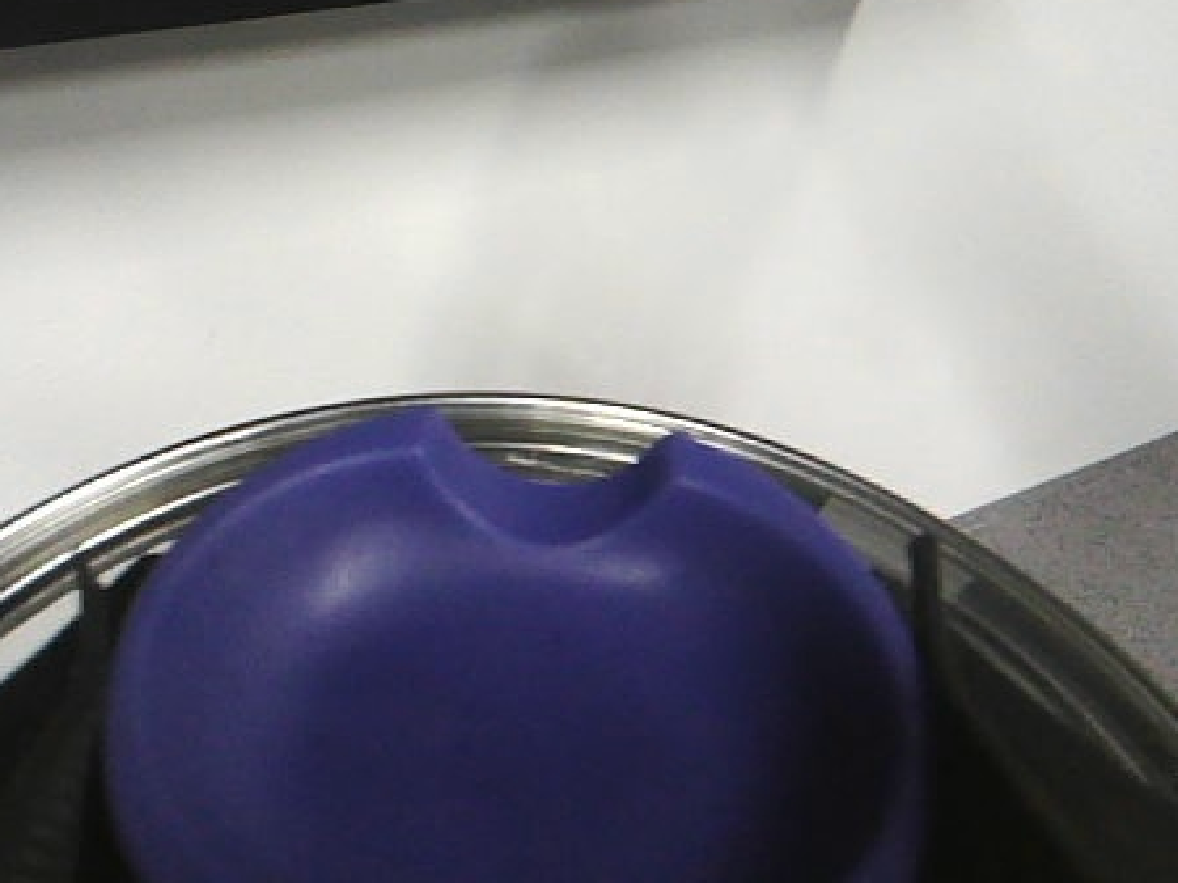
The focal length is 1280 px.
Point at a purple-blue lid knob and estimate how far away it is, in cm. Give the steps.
Pixel: (451, 711)
Endpoints: (113, 687), (917, 687)
Span in the image = 917 - 113 = 804 px
Actual span ≈ 5.3 cm
Distance = focal length * actual span / span in the image = 1280 * 5.3 / 804 = 8.4 cm
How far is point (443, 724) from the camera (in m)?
0.089
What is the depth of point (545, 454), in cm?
17.9
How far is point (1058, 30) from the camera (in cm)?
54.8
